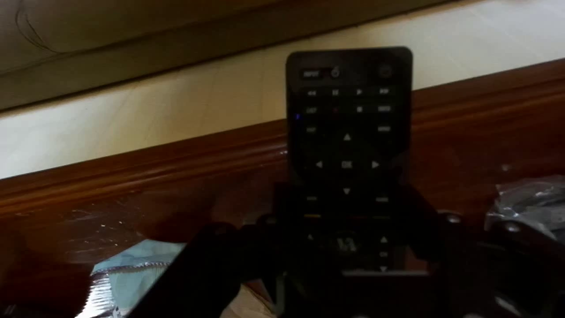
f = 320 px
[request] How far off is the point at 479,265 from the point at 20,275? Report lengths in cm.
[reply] 41.1 centimeters
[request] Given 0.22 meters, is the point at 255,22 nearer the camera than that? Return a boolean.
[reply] false
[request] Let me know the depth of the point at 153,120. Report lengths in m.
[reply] 0.480 meters
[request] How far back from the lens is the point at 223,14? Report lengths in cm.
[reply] 52.8 centimeters
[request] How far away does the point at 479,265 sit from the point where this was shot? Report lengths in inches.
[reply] 3.6 inches
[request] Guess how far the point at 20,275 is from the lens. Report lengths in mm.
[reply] 330 millimeters
